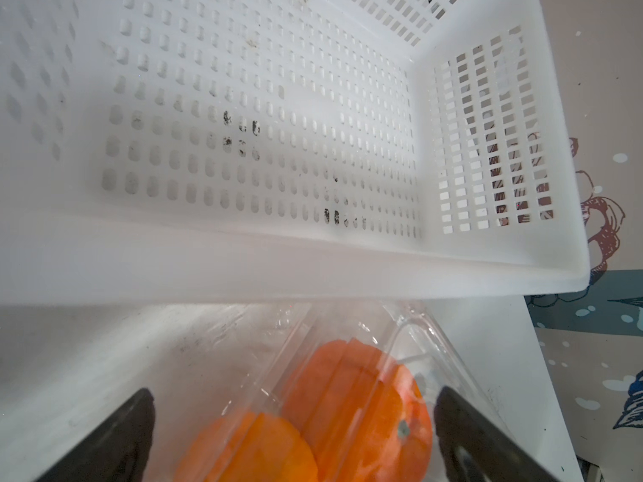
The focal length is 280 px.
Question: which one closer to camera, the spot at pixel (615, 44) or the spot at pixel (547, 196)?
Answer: the spot at pixel (547, 196)

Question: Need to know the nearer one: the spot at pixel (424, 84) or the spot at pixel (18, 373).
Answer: the spot at pixel (18, 373)

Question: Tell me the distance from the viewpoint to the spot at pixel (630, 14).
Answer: 32.4cm

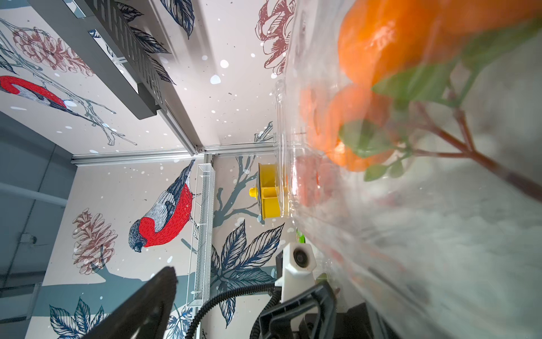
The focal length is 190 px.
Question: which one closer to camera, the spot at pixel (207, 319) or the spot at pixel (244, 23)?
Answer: the spot at pixel (244, 23)

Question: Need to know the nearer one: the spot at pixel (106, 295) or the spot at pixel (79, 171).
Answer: the spot at pixel (106, 295)

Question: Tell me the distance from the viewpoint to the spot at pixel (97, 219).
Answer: 77.1cm

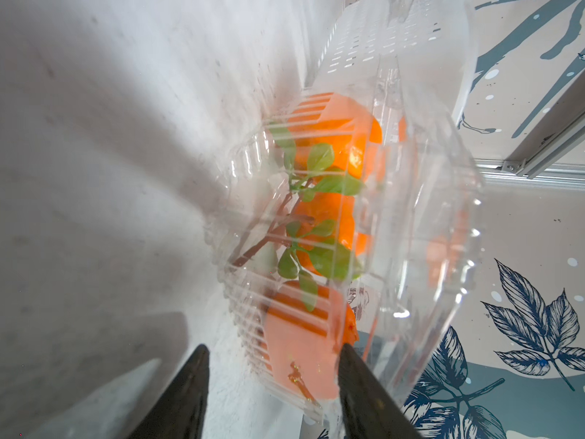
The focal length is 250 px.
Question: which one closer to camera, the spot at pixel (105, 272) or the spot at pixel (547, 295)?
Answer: the spot at pixel (105, 272)

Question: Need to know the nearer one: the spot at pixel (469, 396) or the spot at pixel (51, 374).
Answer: the spot at pixel (51, 374)

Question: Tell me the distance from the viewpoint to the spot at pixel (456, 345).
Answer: 54.1cm

